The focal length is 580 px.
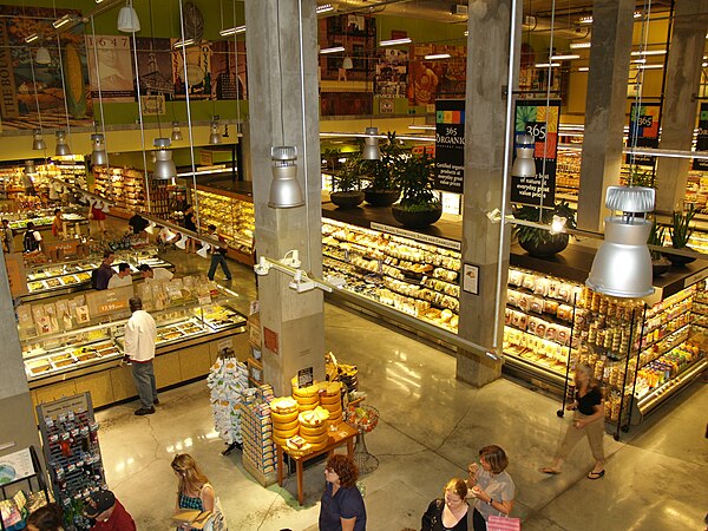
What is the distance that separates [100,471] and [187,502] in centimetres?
126

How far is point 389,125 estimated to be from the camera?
22.5 meters

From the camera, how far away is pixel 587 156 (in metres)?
9.44

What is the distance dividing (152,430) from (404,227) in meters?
5.29

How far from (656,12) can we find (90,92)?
59.7ft

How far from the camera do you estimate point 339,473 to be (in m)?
4.70

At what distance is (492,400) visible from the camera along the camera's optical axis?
8.50 metres

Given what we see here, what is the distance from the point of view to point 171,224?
7.12 m

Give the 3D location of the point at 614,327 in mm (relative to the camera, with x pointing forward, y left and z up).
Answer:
(7375, -3311, -788)

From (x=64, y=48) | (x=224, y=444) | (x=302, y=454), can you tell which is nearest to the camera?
(x=302, y=454)

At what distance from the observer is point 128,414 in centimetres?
815

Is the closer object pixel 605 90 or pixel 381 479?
pixel 381 479

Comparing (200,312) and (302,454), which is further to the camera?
(200,312)

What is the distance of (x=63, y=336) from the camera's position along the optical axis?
315 inches

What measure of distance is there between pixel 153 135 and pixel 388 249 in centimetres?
944

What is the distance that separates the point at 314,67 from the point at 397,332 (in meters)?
5.97

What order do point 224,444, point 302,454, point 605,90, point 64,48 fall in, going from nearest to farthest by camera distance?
point 302,454, point 224,444, point 605,90, point 64,48

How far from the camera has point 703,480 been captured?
6.61m

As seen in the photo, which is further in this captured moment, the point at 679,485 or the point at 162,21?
the point at 162,21

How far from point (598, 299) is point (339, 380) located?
11.4 feet

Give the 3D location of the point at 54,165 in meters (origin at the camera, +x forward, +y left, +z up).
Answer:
(23.02, 11.88, 3.96)

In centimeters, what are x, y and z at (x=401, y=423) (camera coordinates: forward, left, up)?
(792, -65, -215)

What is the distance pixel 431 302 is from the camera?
10.9 meters
